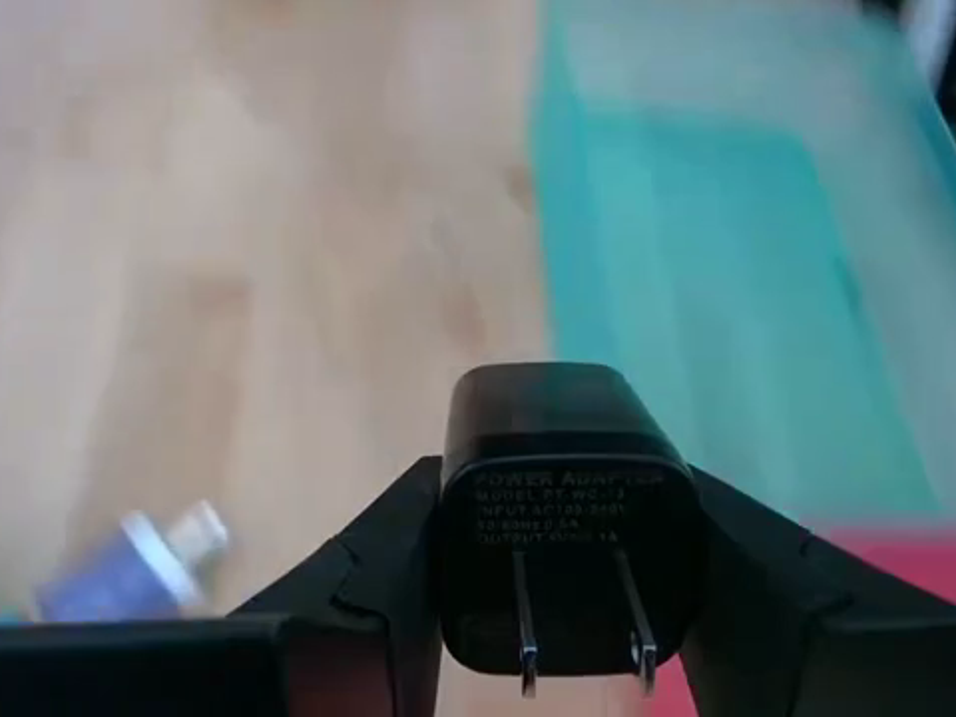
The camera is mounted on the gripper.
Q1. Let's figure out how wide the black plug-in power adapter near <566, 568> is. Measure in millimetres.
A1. roughly 34 millimetres

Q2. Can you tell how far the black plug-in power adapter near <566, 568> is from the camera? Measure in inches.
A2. roughly 3.2 inches

